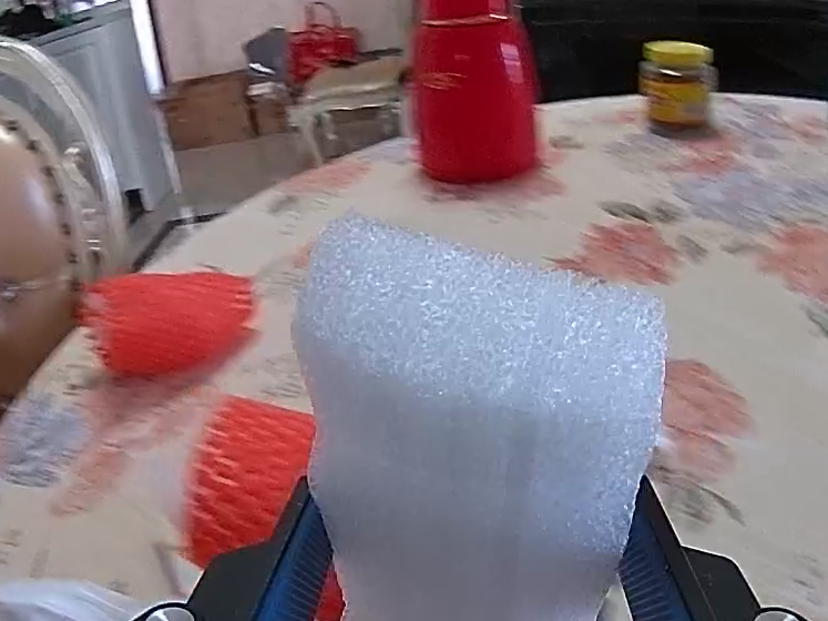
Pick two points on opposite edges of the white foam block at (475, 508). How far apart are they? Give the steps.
Actual size: about 4.9 cm
Opposite edges: (309, 465), (622, 547)
Size in the image = sqrt((622 - 309)^2 + (547 - 465)^2) = 324 px
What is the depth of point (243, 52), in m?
3.832
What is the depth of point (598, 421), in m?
0.086
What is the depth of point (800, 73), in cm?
226.8
